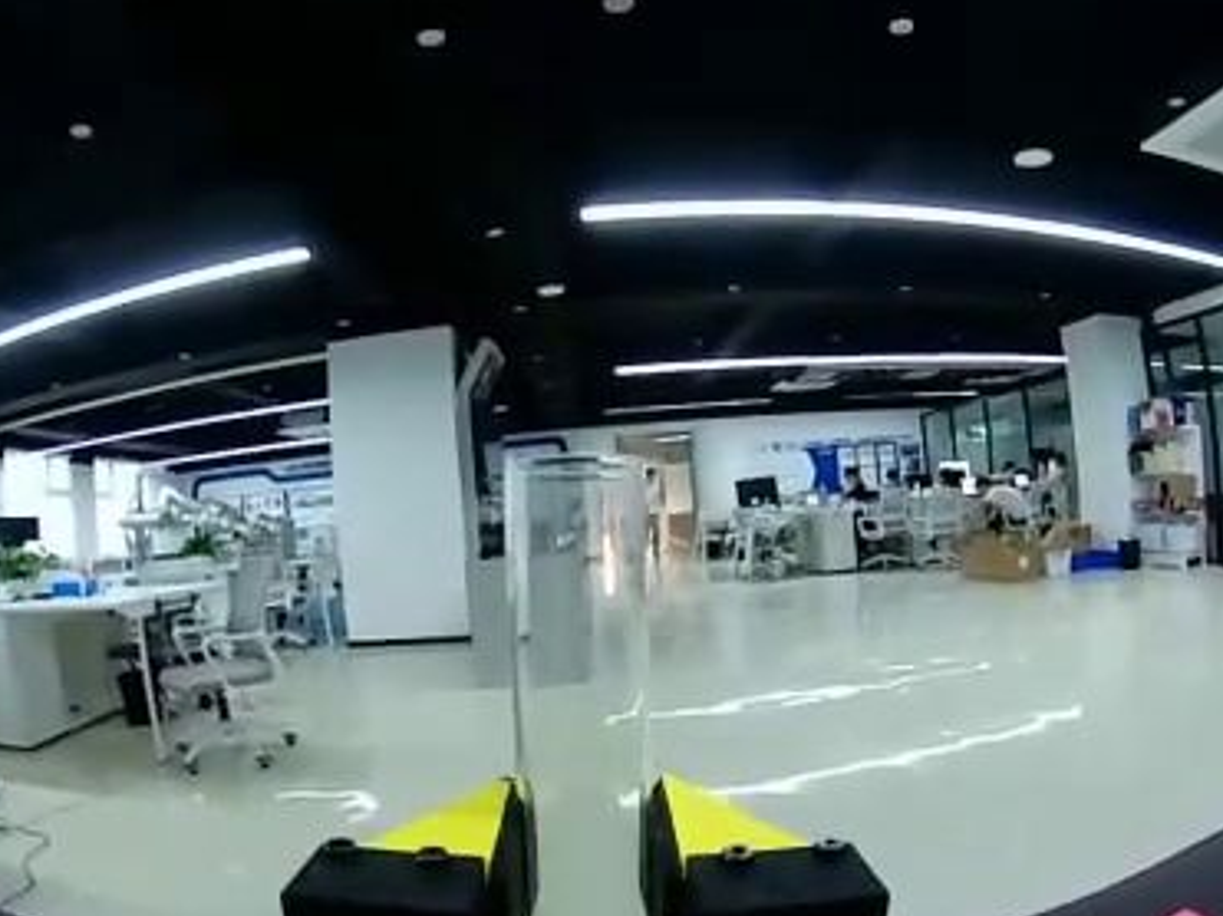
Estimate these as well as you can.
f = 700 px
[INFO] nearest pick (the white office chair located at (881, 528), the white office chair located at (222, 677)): the white office chair located at (222, 677)
